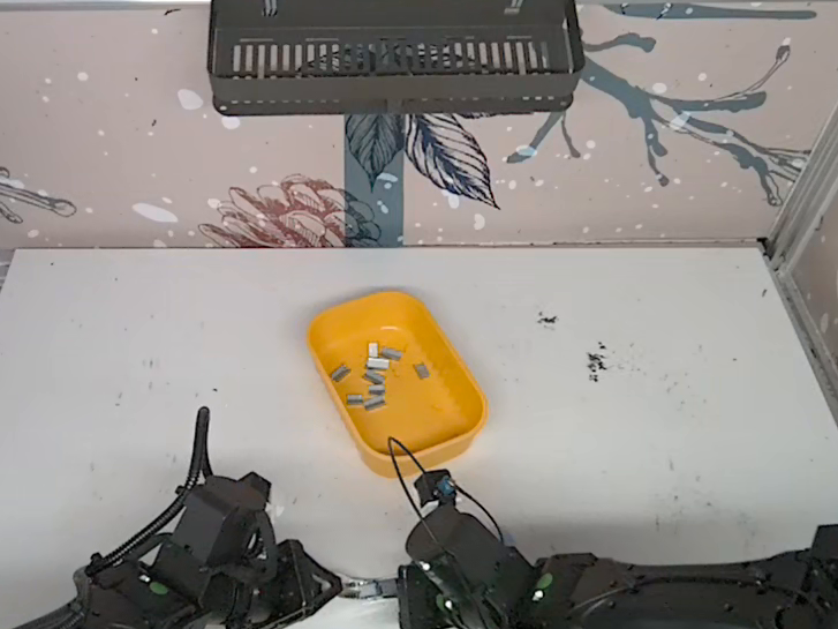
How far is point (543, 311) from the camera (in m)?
1.160
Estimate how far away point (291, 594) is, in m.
0.759
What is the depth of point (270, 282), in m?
1.228
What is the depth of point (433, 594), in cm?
78.2
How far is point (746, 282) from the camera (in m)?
1.214
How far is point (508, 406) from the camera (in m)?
1.074
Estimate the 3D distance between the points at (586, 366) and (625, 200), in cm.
28.0
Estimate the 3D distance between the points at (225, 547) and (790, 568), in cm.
41.5
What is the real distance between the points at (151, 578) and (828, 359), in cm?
98.0
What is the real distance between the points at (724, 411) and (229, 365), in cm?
63.6
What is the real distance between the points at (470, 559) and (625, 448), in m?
0.417
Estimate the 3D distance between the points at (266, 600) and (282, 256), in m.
0.618
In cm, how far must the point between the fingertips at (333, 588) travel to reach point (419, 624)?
10.6
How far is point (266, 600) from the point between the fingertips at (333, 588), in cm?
12.1
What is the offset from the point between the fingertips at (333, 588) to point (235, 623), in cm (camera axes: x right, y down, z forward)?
-8.6, -0.6, -11.7
